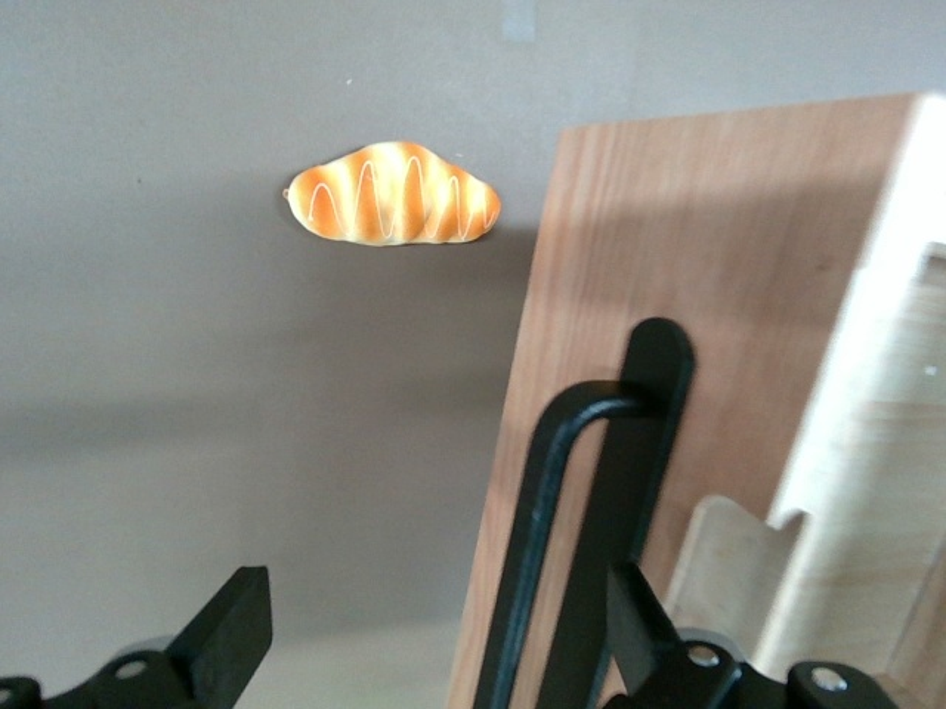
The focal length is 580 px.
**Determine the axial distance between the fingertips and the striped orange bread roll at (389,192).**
8.0 inches

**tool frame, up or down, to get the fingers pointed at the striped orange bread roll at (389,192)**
up

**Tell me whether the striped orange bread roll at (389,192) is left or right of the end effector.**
left

